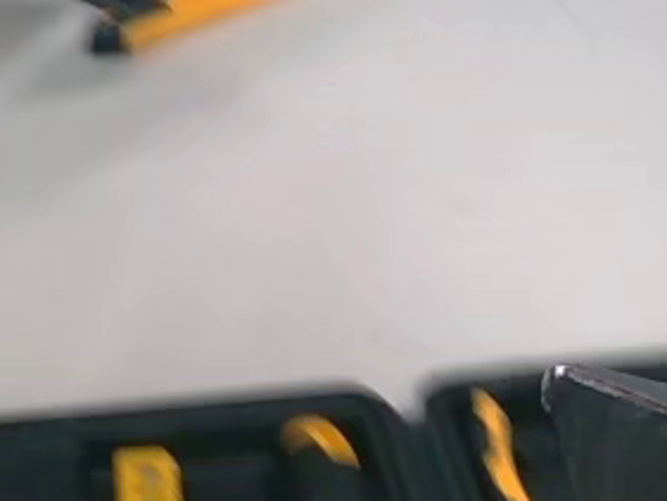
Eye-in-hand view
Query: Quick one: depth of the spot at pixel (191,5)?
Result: ~51.3 cm.
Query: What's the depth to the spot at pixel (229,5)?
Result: ~52.6 cm.
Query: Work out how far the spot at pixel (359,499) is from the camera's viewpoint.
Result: ~27.1 cm.
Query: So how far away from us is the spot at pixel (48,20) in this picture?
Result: ~51.6 cm.
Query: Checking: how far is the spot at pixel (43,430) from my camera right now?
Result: ~28.0 cm.
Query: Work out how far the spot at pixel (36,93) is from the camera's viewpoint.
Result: ~45.9 cm.
